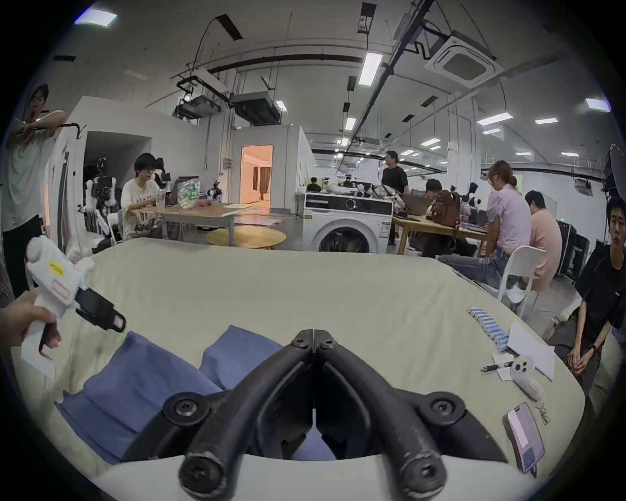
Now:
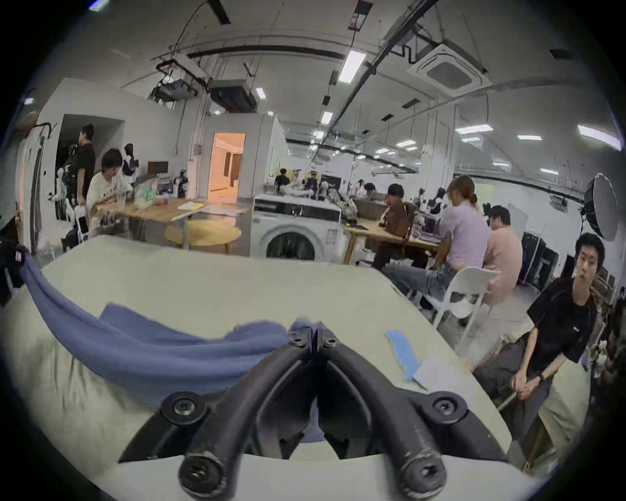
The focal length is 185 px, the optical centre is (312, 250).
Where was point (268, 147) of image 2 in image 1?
[296, 157]
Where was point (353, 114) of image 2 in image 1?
[374, 118]
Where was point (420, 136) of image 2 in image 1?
[443, 133]
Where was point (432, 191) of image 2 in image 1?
[463, 188]
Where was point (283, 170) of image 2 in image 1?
[313, 179]
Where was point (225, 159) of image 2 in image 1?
[253, 174]
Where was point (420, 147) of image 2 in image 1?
[444, 145]
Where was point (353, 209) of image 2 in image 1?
[401, 203]
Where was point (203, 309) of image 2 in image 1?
[276, 298]
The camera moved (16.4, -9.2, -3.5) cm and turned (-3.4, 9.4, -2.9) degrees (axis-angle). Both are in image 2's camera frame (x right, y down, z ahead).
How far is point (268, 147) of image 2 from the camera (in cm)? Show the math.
Same point in image 1: (296, 157)
Lens distortion: too large to triangulate
Estimated depth ≈ 530.3 cm
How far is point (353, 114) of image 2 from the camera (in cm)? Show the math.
Same point in image 1: (374, 118)
Lens distortion: too large to triangulate
Estimated depth ≈ 626.6 cm
